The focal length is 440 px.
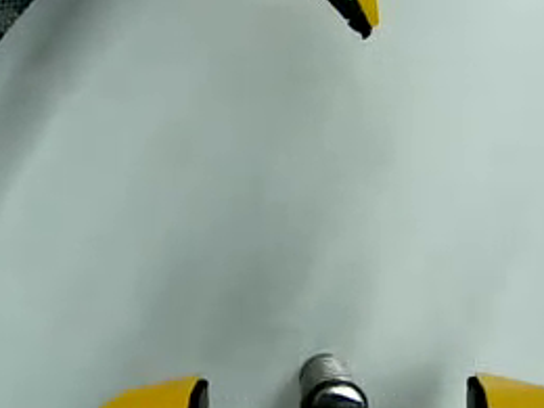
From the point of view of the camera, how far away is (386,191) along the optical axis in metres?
0.162

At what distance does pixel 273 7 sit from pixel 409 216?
110mm

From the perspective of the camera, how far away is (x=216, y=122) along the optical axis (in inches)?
6.78

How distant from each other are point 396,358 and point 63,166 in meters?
0.150

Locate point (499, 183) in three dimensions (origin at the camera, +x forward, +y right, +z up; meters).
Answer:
(0.160, 0.090, 0.008)

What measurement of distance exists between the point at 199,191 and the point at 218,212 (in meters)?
0.011

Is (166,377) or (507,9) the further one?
(507,9)

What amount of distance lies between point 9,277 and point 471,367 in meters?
0.186

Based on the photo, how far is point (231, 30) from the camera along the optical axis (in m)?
0.183

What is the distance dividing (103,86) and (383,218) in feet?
0.427

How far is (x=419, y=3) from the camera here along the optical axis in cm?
18.4

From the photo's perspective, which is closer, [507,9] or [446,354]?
[446,354]

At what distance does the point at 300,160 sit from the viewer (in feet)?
0.546

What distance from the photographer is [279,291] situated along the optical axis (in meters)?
0.155

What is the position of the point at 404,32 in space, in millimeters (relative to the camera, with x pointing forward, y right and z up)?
(179, 58, 76)

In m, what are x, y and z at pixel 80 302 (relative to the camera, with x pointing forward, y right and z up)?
(0.157, -0.075, -0.038)

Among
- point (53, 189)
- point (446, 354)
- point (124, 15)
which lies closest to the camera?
point (446, 354)

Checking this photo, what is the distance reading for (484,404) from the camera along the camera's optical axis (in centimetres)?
8.6

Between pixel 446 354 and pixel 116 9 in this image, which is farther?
pixel 116 9

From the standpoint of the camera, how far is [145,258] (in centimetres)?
16.0

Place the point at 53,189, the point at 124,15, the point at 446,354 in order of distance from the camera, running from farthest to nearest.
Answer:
the point at 124,15 → the point at 53,189 → the point at 446,354

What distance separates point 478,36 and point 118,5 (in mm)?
173

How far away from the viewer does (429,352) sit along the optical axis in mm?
146
